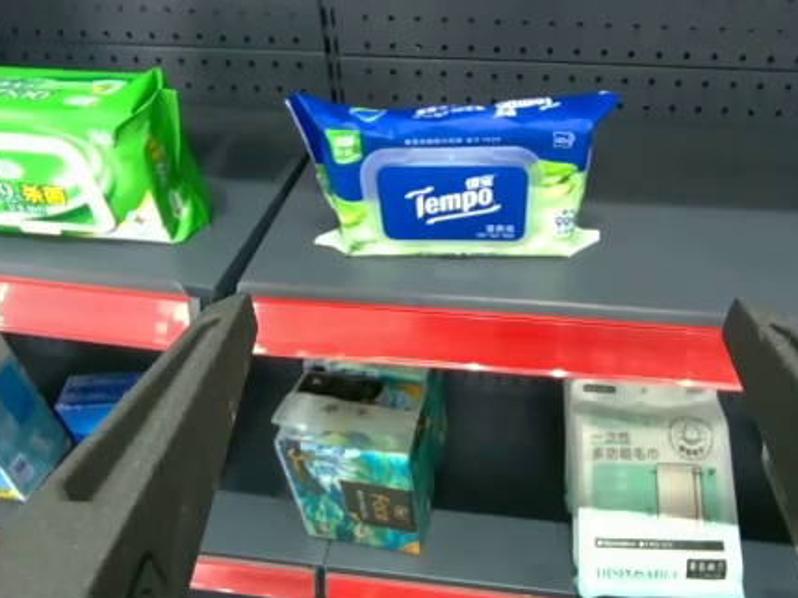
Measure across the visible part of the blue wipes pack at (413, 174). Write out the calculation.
Real span ≈ 17.7 cm
Opposite edges: (318, 175), (587, 173)
Span in the image = √((587 - 318)² + (175 - 173)²) = 269 px
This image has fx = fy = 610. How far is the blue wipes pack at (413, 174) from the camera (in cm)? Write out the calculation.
Distance from the camera = focal length × real span / span in the image = 610 × 17.7 / 269 = 40.1 cm
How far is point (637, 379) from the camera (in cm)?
39.6
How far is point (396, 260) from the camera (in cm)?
43.7
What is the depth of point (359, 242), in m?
0.435
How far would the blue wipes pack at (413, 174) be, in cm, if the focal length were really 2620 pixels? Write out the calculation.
Distance from the camera = focal length × real span / span in the image = 2620 × 17.7 / 269 = 172.4 cm
